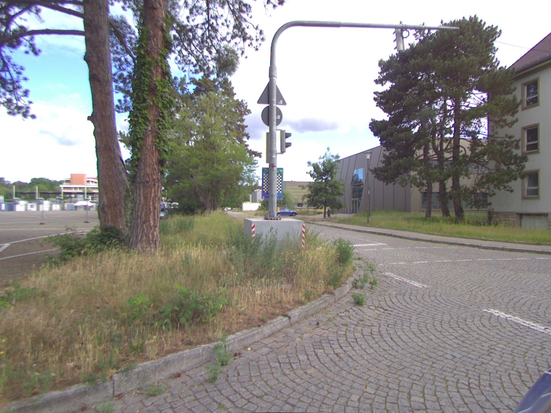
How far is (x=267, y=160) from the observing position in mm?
9632

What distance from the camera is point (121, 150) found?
928 cm

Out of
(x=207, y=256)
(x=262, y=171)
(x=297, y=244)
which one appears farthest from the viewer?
(x=262, y=171)

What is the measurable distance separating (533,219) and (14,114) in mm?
33545

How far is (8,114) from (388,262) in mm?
14002

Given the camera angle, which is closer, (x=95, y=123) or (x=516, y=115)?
(x=95, y=123)

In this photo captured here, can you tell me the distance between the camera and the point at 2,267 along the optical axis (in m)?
7.53

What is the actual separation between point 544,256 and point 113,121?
12.9 m

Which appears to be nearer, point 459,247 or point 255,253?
point 255,253

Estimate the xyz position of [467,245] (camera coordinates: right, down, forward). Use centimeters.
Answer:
(810, 156, 1431)

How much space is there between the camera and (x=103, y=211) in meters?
8.79

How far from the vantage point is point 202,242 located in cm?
926

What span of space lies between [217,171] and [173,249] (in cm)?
2811

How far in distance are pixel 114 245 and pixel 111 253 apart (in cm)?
132

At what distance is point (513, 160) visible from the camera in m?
24.7

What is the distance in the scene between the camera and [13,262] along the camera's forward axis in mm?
8141

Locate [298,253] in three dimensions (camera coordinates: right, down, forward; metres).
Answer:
(0.48, 0.96, 7.26)

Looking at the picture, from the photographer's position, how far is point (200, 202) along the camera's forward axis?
133 ft

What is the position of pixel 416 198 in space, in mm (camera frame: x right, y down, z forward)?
(17578, -947, 42179)

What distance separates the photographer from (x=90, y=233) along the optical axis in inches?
361

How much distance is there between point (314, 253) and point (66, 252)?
17.4 ft

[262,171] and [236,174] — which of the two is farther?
[236,174]

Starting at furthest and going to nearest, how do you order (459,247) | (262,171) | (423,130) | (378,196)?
(378,196) > (423,130) > (459,247) > (262,171)
